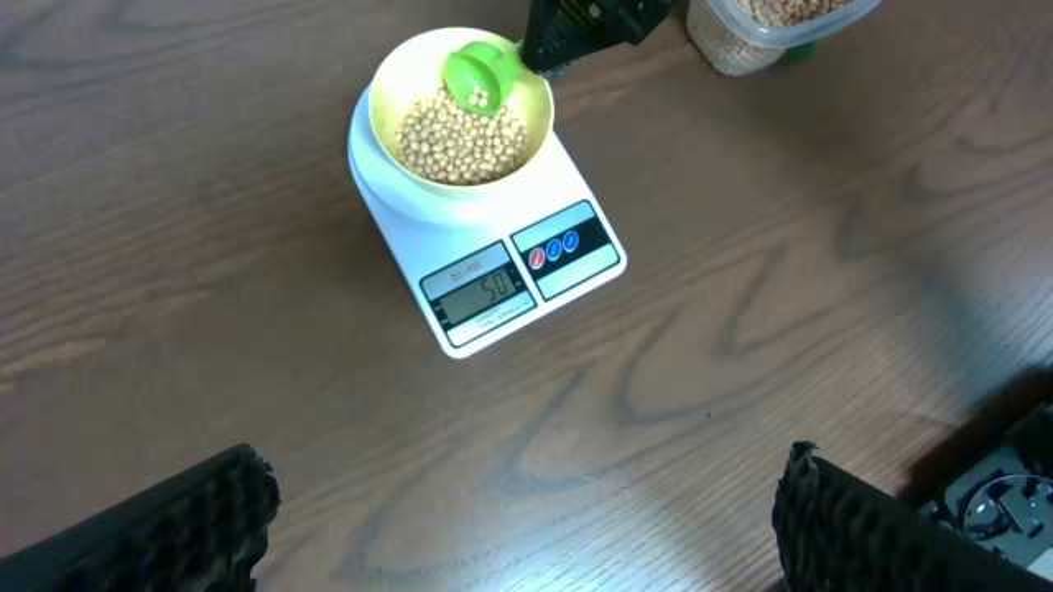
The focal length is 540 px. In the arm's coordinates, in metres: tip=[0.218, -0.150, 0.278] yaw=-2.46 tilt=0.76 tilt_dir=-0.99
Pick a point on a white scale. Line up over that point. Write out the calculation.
White scale: at (502, 255)
Going straight down, the gripper lands at: (485, 468)
Gap right in the image ≈ 0.006 m
Gap up in the image ≈ 0.146 m
Image right, in the arm's axes = (cos(yaw), sin(yaw)) = (cos(-2.46), sin(-2.46)) = (-0.777, -0.630)
Image up, in the arm's axes = (-sin(yaw), cos(yaw)) = (0.630, -0.777)
Move = gap right · image right + gap up · image up = 0.006 · (-0.777, -0.630) + 0.146 · (0.630, -0.777) = (0.087, -0.117) m
Target = tip + move = (0.218, -0.150) + (0.087, -0.117) = (0.305, -0.267) m
Length of the move = √(0.087² + (-0.117)²) = 0.146 m
Lined up to begin with (within 0.02 m)? 0.146 ≥ 0.02, so no
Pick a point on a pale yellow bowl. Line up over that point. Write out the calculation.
Pale yellow bowl: at (407, 79)
Going straight down, the gripper lands at: (485, 468)
Gap right in the image ≈ -0.065 m
Gap up in the image ≈ 0.253 m
Image right, in the arm's axes = (cos(yaw), sin(yaw)) = (cos(-2.46), sin(-2.46)) = (-0.777, -0.630)
Image up, in the arm's axes = (-sin(yaw), cos(yaw)) = (0.630, -0.777)
Move = gap right · image right + gap up · image up = -0.065 · (-0.777, -0.630) + 0.253 · (0.630, -0.777) = (0.210, -0.156) m
Target = tip + move = (0.218, -0.150) + (0.210, -0.156) = (0.428, -0.306) m
Length of the move = √(0.210² + (-0.156)²) = 0.262 m
Lined up to begin with (within 0.02 m)? 0.262 ≥ 0.02, so no
